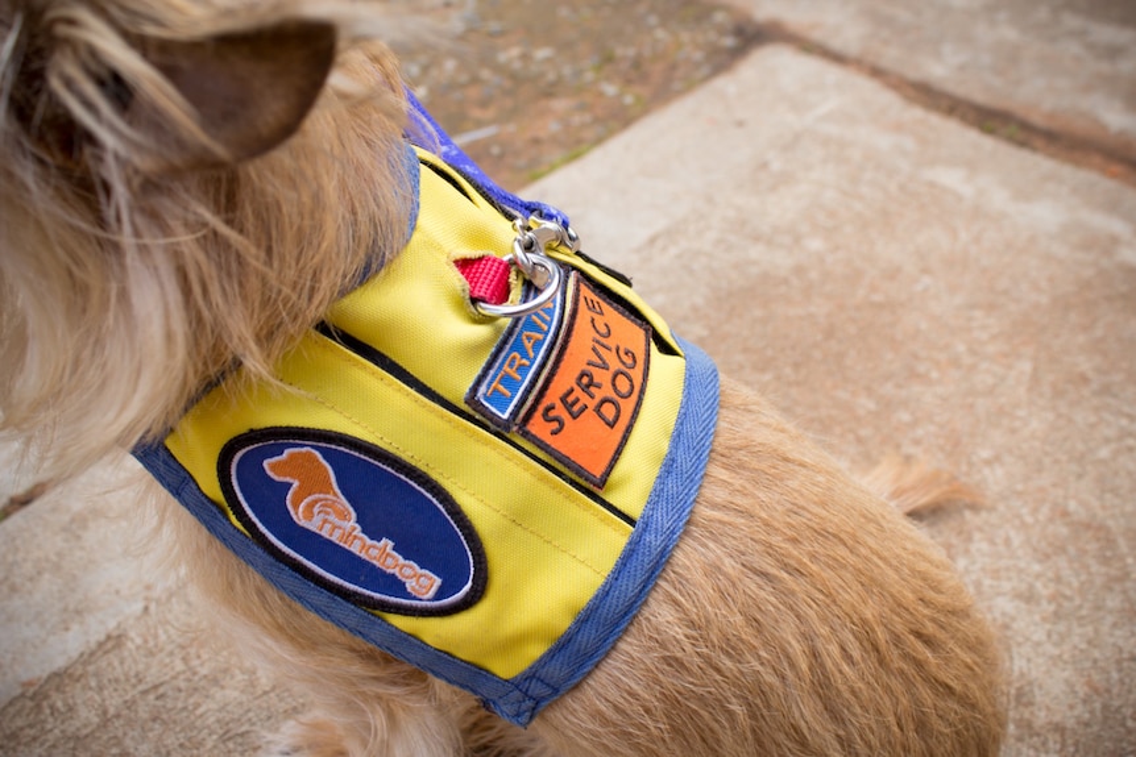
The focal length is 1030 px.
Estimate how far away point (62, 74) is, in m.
0.256
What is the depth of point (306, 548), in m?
0.346
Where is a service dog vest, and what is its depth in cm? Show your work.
Pixel: (460, 460)
Edges: (152, 471), (705, 452)
Apparent size = sqrt((705 - 152)^2 + (471 - 452)^2) = 553 px
Physical size ≈ 18.6 cm
Depth = focal length * physical size / apparent size = 1030 * 18.6 / 553 = 34.6 cm
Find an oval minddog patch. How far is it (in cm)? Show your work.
Pixel: (355, 520)
Edges: (223, 452), (484, 586)
Apparent size = sqrt((484 - 223)^2 + (586 - 452)^2) = 293 px
Physical size ≈ 9.7 cm
Depth = focal length * physical size / apparent size = 1030 * 9.7 / 293 = 34.1 cm
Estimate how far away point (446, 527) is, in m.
0.338
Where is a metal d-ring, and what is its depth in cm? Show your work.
Pixel: (535, 278)
Edges: (494, 316), (554, 261)
Apparent size = sqrt((554 - 494)^2 + (316 - 261)^2) = 81 px
Physical size ≈ 2.9 cm
Depth = focal length * physical size / apparent size = 1030 * 2.9 / 81 = 36.9 cm
